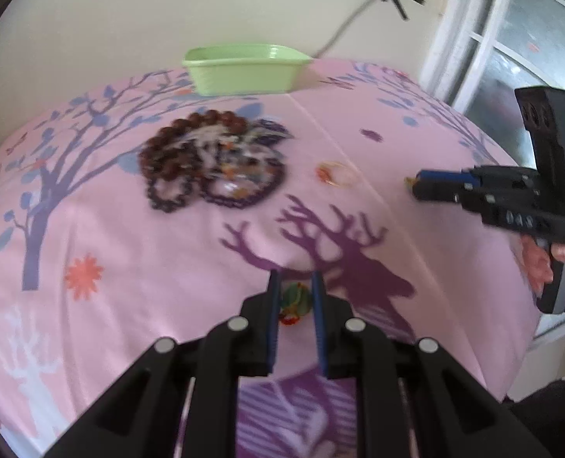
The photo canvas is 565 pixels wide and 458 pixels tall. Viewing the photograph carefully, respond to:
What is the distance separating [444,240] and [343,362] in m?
0.153

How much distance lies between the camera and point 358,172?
19.6 centimetres

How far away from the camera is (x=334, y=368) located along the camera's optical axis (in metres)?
0.064

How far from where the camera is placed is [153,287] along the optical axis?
117 mm

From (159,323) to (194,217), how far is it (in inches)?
2.79

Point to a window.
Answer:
[524, 56]

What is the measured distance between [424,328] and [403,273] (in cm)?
4.0

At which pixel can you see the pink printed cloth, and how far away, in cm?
[135,250], 12.8 cm

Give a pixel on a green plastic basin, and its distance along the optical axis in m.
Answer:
(244, 71), 0.244 m

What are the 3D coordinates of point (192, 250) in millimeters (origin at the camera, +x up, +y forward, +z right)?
(-13, 134, -53)

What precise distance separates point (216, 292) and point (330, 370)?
0.077m

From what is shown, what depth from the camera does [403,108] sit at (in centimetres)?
33.1

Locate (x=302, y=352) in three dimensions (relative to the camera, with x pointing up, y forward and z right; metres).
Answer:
(-0.062, 0.108, 0.009)

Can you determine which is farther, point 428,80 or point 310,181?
point 428,80

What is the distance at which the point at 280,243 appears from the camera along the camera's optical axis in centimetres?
14.5

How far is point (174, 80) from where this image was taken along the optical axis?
31.6cm

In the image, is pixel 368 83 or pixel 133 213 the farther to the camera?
pixel 368 83

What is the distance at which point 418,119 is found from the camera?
0.313m

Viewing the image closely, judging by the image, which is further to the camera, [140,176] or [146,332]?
[140,176]

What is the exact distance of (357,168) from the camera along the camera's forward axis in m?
0.199
